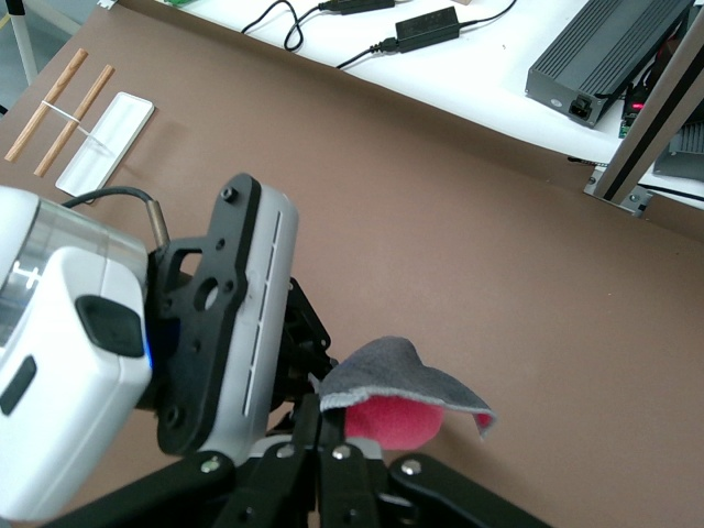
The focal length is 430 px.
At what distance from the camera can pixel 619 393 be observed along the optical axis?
20.54 inches

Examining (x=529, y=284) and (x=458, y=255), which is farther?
(x=458, y=255)

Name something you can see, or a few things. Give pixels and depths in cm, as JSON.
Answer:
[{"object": "towel", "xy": [402, 389], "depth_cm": 17.6}, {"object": "rack", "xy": [89, 136], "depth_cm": 89.1}]

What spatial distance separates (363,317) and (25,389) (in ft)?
1.642

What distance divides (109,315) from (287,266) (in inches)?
3.14

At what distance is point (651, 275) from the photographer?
1.820ft

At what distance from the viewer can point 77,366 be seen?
144 millimetres

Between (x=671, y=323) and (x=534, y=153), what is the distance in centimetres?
29.9

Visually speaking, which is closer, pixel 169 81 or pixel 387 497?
pixel 387 497

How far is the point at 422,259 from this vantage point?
0.640m

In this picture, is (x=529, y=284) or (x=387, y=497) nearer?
(x=387, y=497)

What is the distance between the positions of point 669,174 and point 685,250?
4.40 inches

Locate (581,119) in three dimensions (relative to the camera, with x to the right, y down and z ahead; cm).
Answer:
(34.3, -22.2, 64.0)

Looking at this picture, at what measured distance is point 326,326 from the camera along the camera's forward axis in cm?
64.2

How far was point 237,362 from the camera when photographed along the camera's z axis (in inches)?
7.04

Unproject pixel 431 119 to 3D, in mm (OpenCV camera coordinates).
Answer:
(129, -246, 712)

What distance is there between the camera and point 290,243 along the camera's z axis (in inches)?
8.46

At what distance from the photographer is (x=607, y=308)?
0.556 m
